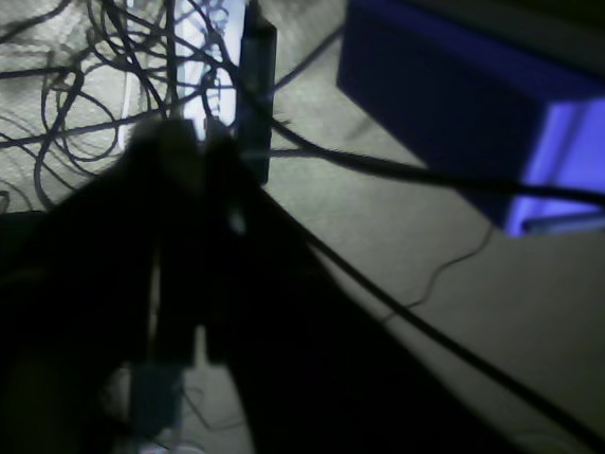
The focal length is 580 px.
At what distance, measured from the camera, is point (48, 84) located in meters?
0.60

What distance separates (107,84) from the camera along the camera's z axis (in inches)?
24.37

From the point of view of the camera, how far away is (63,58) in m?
0.59

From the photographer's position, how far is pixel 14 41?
0.56 m

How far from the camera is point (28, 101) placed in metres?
0.60

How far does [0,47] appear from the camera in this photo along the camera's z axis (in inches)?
22.04

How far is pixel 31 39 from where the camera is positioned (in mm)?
567

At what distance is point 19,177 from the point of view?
0.65 metres

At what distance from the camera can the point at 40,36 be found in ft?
1.87

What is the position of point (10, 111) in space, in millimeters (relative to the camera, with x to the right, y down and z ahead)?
(-334, -132, 603)
